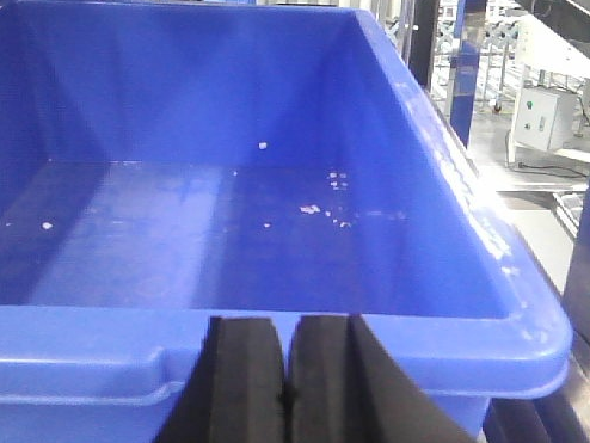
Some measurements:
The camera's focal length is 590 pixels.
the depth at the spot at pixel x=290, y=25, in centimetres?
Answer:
about 56.5 cm
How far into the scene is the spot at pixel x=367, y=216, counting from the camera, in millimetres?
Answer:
about 467 mm
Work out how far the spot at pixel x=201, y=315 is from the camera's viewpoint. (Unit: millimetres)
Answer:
about 173 mm
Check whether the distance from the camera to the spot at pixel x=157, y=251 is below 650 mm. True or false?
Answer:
true
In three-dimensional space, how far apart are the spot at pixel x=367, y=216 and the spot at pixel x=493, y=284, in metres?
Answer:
about 0.274 m
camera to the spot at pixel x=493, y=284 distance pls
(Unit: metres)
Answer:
about 0.194 m
